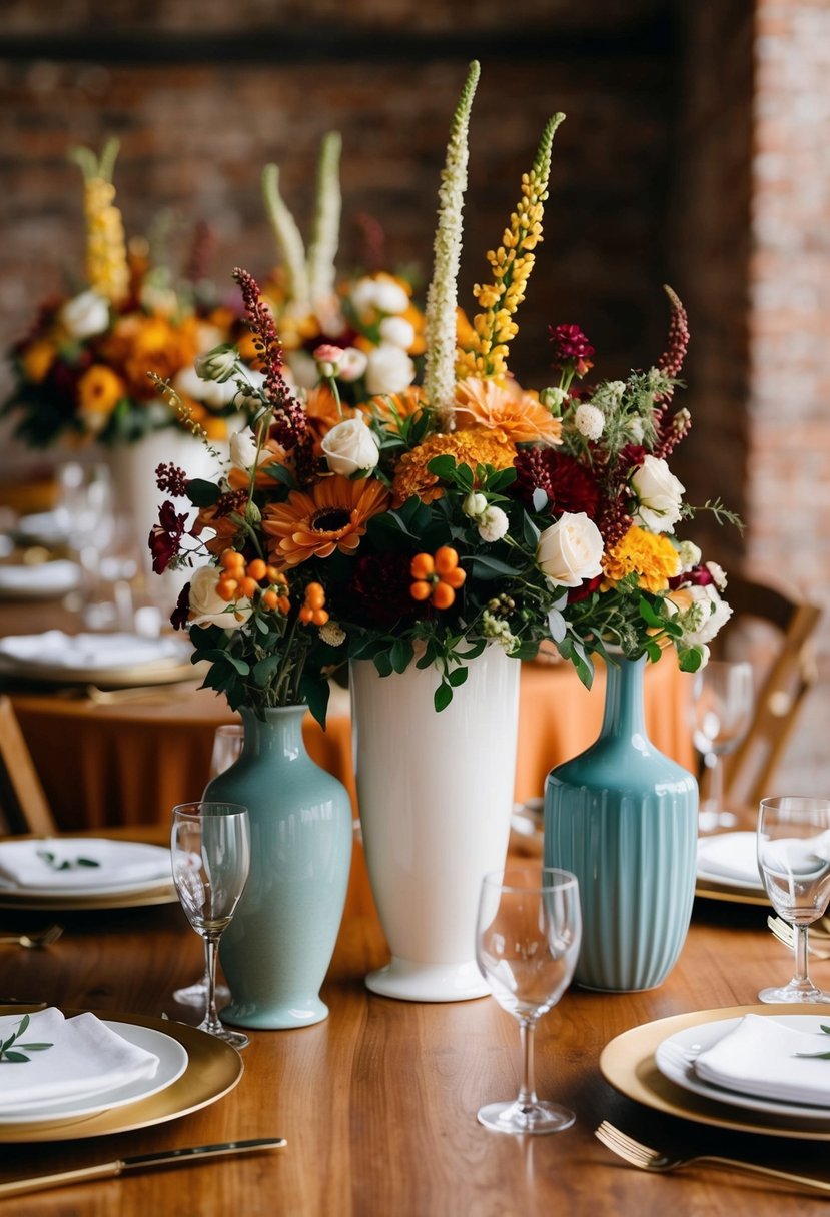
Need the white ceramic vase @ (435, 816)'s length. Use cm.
27

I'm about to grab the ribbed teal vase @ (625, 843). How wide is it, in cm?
12

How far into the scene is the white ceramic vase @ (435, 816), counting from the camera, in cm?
192

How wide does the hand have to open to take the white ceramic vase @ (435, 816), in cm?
12

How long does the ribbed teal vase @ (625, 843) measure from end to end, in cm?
27

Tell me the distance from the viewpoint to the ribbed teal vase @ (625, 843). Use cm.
191

